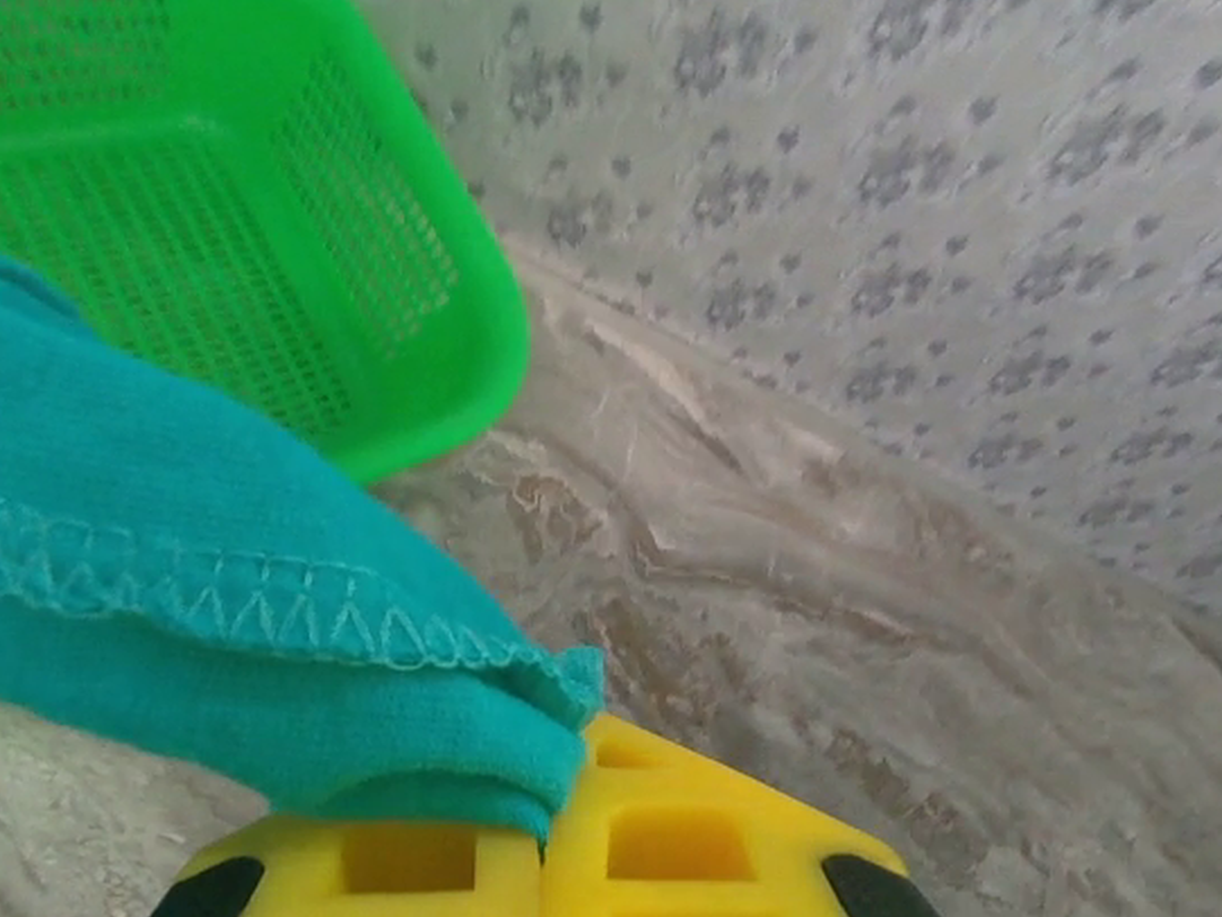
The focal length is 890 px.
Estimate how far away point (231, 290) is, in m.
0.421
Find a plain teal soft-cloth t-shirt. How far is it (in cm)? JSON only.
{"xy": [39, 520], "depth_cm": 6.1}
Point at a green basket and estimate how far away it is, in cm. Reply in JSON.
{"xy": [143, 105], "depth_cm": 43.0}
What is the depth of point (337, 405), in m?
0.422
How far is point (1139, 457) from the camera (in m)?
0.590
